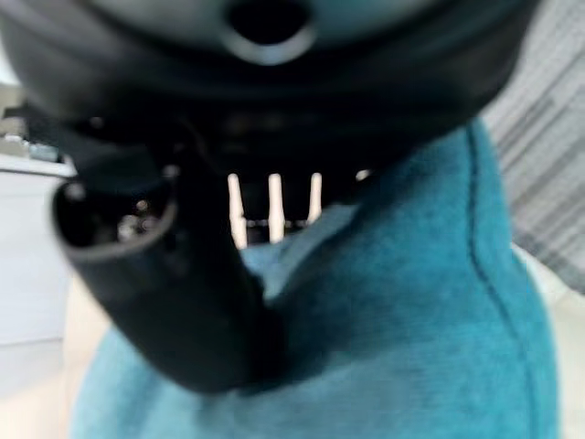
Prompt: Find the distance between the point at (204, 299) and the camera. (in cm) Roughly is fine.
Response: 7 cm

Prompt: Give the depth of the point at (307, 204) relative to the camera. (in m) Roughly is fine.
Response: 0.14 m

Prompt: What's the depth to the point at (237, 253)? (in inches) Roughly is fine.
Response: 3 in

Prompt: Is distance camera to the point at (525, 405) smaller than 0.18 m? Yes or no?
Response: yes

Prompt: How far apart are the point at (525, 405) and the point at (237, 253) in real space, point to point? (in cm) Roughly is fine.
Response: 10 cm

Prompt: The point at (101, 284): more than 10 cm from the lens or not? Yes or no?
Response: no

